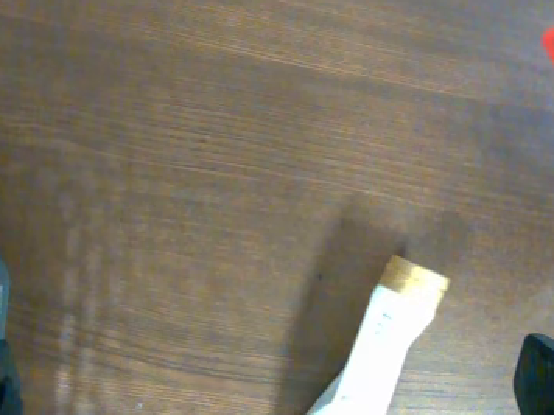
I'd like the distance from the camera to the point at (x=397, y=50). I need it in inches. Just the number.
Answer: 17.7
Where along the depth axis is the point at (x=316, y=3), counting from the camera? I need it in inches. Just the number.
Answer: 17.6
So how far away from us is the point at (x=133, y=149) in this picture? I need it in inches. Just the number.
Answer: 16.6
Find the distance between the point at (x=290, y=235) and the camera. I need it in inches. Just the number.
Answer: 16.8
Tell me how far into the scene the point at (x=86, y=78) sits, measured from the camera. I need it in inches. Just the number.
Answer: 16.6
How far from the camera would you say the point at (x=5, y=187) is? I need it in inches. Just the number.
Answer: 16.1
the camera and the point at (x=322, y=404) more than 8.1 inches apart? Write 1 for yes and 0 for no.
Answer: 1
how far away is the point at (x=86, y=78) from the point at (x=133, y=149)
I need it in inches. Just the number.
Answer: 2.9
